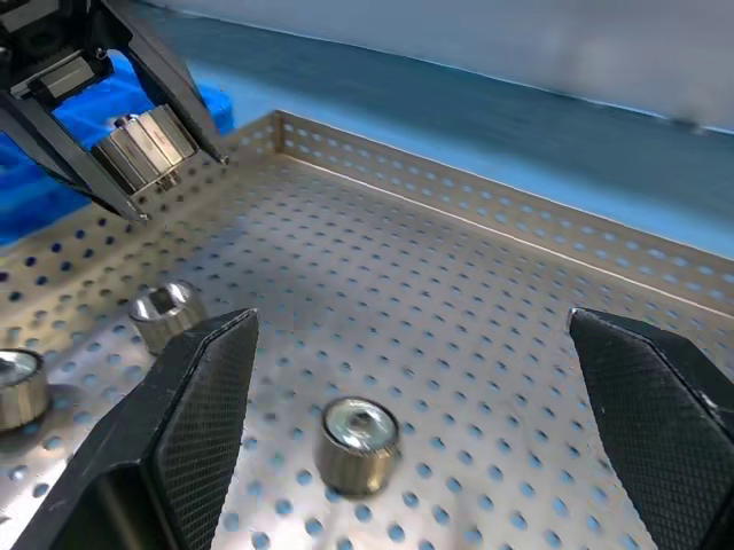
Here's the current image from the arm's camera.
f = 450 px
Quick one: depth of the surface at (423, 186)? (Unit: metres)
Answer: 0.360 m.
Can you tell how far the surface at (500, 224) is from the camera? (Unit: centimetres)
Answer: 34.6 cm.
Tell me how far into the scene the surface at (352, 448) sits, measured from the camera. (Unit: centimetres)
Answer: 18.3 cm.
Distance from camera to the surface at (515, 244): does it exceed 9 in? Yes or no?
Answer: Yes.
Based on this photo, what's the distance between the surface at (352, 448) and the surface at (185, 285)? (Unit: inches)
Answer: 4.9 in.
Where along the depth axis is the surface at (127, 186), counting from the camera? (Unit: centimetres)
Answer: 16.4 cm.
